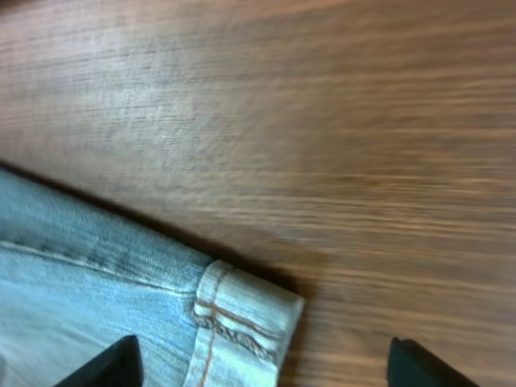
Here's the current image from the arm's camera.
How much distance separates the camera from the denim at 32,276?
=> 17.4 cm
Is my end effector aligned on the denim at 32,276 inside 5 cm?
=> no
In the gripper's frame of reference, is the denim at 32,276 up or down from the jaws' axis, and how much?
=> down: 2.7 cm
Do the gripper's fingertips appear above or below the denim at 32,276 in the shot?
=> below
